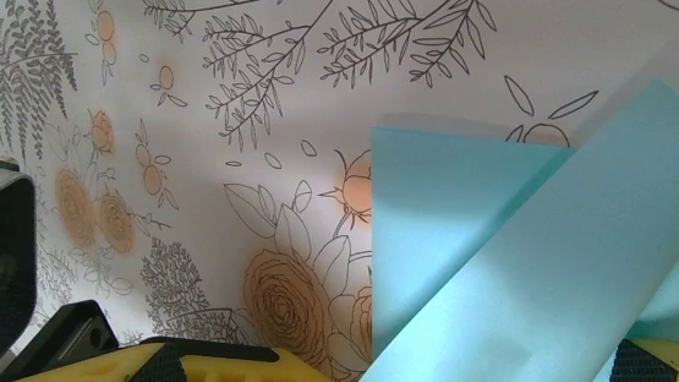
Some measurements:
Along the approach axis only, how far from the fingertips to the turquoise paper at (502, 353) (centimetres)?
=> About 0.6 cm.
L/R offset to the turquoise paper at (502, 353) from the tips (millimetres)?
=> Right: 21 mm.
